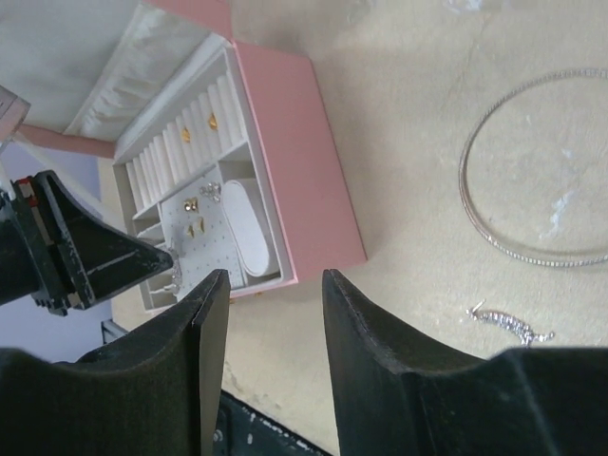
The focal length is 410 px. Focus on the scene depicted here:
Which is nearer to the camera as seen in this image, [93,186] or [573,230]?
[573,230]

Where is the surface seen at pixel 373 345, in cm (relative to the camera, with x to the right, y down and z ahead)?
(1.3, 2.3, 8.0)

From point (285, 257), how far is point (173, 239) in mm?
151

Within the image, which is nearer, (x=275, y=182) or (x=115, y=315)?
(x=275, y=182)

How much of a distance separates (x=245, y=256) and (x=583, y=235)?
20.0 centimetres

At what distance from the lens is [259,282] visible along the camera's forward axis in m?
0.295

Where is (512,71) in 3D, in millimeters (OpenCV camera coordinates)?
(117, -88, 240)

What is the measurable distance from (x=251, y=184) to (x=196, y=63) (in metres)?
0.107

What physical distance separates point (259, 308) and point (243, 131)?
0.196 meters

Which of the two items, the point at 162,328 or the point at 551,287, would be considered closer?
the point at 162,328

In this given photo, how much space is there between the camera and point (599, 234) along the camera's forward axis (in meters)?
0.221

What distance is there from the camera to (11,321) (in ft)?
2.068

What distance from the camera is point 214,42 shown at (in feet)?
0.956

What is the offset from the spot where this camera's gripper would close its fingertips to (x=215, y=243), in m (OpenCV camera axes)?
(-0.061, -0.005, 0.178)

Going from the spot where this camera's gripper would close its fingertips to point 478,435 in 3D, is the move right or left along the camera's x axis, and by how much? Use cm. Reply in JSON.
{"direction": "right", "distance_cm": 2.8}

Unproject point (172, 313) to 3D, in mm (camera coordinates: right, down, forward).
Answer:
(-32, 21, 97)

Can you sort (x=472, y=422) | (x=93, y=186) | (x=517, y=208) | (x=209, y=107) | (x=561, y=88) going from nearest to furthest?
(x=472, y=422)
(x=561, y=88)
(x=517, y=208)
(x=209, y=107)
(x=93, y=186)

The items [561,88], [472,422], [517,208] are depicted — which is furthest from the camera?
[517,208]

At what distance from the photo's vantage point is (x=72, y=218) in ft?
0.939

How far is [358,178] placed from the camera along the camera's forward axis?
1.048ft

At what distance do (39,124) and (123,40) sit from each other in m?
0.153

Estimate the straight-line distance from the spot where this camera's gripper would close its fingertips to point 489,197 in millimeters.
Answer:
167

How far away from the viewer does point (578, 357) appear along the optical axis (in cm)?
3.5

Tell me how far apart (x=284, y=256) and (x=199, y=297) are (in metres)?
0.157

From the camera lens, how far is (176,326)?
3.51 inches

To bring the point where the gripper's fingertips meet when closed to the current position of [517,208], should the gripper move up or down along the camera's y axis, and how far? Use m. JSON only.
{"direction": "up", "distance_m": 0.029}

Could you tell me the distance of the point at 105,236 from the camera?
305mm
